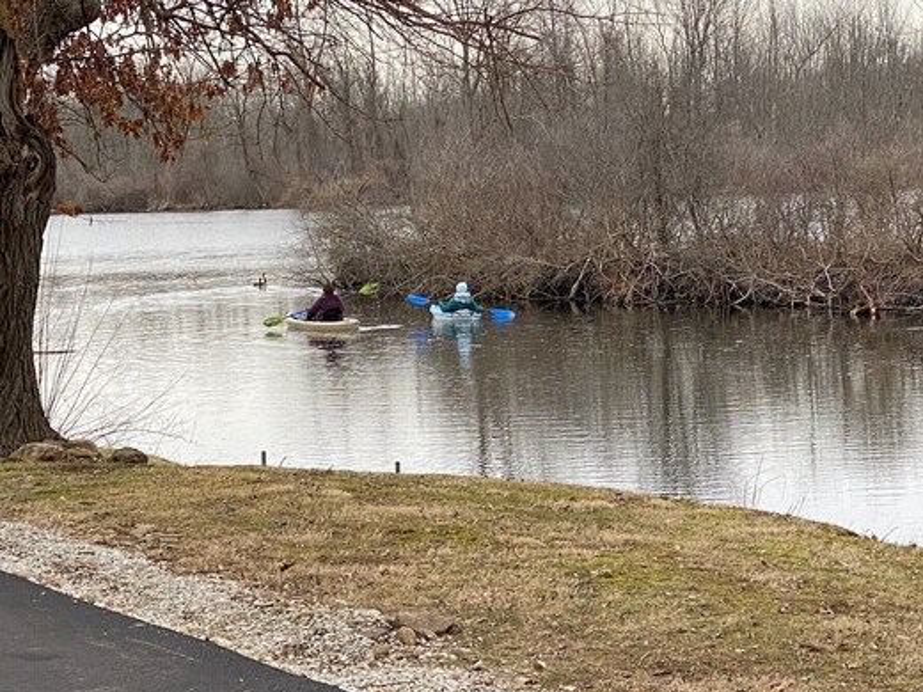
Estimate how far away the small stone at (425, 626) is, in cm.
787.5
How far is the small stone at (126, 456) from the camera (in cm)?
1447.7
